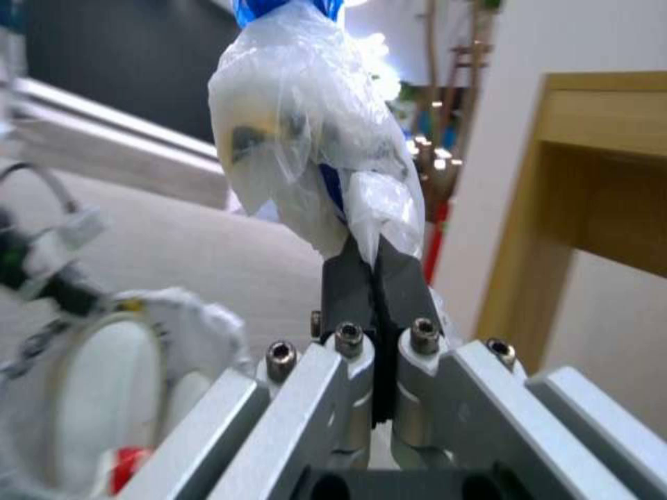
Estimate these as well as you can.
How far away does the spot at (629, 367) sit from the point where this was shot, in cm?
Looking through the camera, the spot at (629, 367) is about 98.7 centimeters away.
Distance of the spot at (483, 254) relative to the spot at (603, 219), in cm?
A straight line from the spot at (603, 219) to the spot at (483, 254) would be 49.6 centimeters long.
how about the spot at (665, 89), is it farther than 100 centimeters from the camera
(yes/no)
no
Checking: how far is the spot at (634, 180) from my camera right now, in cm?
The spot at (634, 180) has a depth from the camera of 78.7 centimeters.
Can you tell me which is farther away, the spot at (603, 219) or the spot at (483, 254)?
Of the spot at (603, 219) and the spot at (483, 254), the more remote from the camera is the spot at (483, 254).
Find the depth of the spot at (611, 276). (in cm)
From the viewpoint of this photo, the spot at (611, 276) is 102.8 centimeters away.
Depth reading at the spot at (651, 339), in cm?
From the viewpoint of this photo, the spot at (651, 339) is 95.6 centimeters away.
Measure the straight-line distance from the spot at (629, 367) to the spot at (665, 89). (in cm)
The segment joining the spot at (629, 367) and the spot at (665, 89) has a length of 75.9 centimeters.
